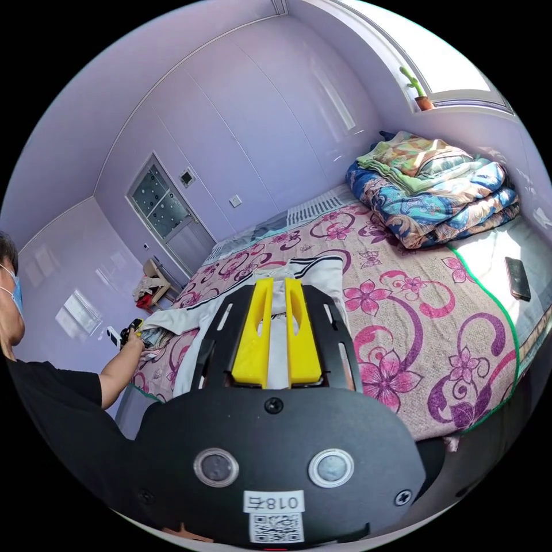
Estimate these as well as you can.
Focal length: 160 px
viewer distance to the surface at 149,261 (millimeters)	2013
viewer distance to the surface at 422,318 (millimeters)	255
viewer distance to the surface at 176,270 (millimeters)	2077
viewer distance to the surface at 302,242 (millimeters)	769
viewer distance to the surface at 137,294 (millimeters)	1852
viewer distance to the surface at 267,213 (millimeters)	1465
